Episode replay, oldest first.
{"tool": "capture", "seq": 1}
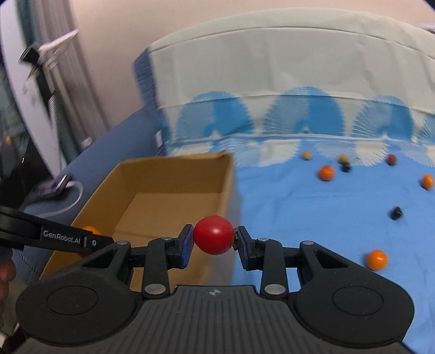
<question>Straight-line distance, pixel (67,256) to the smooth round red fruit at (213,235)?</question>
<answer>Approx. 33 centimeters</answer>
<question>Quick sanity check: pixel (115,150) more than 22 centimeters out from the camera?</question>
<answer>Yes</answer>
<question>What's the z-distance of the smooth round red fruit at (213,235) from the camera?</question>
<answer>Approx. 12 centimeters</answer>
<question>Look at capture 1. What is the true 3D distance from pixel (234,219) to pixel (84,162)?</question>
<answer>Approx. 41 centimeters</answer>
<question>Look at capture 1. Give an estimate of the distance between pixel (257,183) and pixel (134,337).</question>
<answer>Approx. 48 centimeters</answer>
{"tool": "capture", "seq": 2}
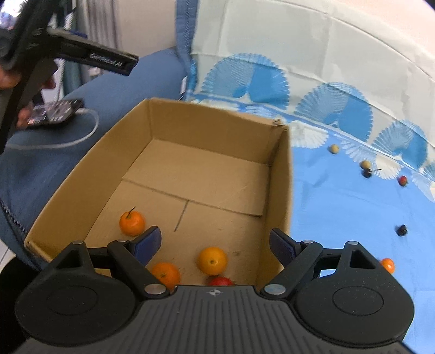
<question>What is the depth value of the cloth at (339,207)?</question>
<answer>Approx. 38 centimeters</answer>
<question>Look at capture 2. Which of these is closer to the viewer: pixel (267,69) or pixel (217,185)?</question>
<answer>Pixel (217,185)</answer>
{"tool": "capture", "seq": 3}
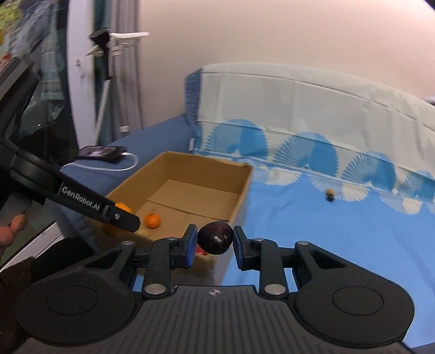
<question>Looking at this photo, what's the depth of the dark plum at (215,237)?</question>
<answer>Approx. 13 centimeters</answer>
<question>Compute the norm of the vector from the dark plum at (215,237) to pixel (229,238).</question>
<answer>Approx. 1 centimeter</answer>
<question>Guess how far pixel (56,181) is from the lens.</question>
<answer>Approx. 10 centimeters</answer>
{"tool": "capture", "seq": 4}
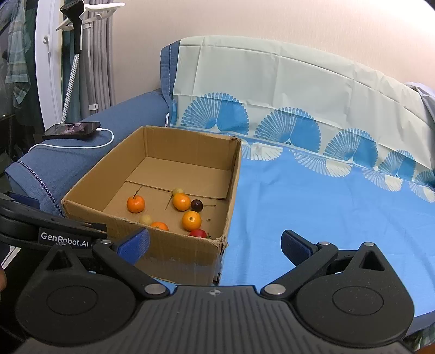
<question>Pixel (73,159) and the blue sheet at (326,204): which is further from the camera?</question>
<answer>The blue sheet at (326,204)</answer>
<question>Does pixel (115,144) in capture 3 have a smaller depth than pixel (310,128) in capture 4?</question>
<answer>Yes</answer>
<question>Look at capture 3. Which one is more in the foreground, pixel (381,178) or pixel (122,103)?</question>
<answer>Pixel (381,178)</answer>
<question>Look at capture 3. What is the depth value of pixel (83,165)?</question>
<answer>Approx. 47 centimeters</answer>
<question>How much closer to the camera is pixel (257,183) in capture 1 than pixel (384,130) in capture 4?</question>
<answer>13 centimeters</answer>
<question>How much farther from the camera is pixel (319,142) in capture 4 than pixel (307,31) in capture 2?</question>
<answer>32 centimeters</answer>
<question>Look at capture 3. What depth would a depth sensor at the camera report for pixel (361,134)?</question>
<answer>Approx. 64 centimeters</answer>
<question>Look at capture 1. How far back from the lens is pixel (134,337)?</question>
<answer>Approx. 4 centimeters</answer>
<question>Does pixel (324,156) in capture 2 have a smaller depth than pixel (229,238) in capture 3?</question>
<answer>No</answer>
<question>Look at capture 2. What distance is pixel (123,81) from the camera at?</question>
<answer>Approx. 39 centimeters</answer>
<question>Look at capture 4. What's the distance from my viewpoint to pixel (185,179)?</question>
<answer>Approx. 52 centimeters</answer>
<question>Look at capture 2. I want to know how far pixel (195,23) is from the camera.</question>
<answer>Approx. 50 centimeters</answer>
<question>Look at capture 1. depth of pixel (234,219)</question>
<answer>Approx. 36 centimeters</answer>
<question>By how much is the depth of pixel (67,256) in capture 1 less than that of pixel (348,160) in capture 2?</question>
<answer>19 centimeters</answer>
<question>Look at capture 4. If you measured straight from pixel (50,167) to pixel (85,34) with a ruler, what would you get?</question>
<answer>Approx. 69 centimeters</answer>
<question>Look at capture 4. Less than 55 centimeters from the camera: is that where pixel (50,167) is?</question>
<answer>Yes</answer>
